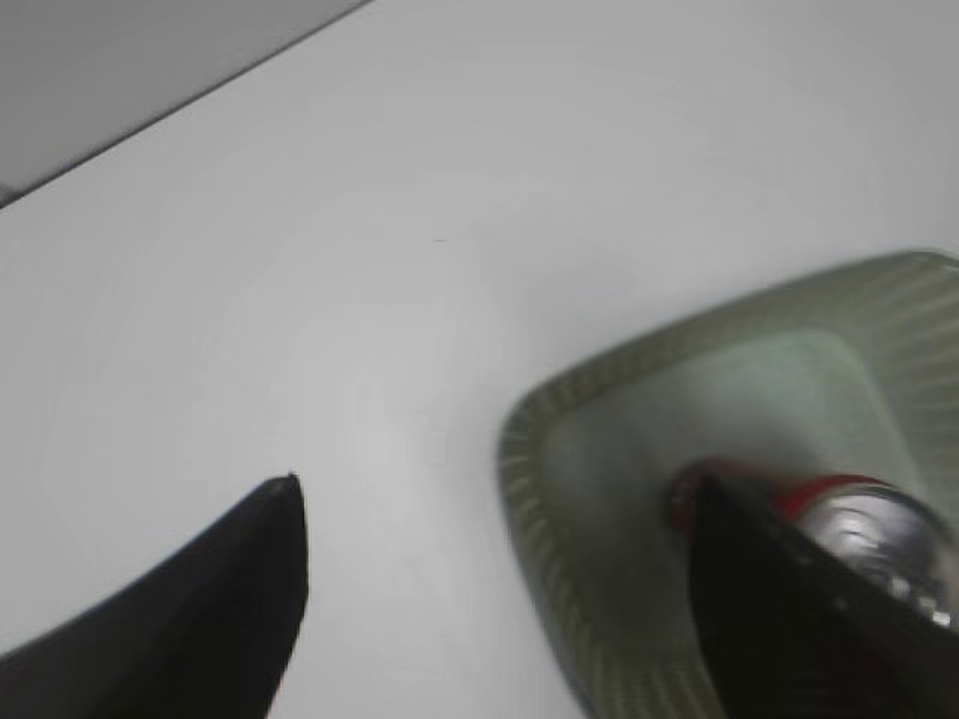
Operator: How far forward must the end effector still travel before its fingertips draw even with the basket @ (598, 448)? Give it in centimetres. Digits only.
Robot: 21.6
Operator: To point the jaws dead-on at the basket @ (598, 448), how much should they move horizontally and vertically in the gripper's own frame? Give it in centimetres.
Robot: right by 5.2; down by 10.3
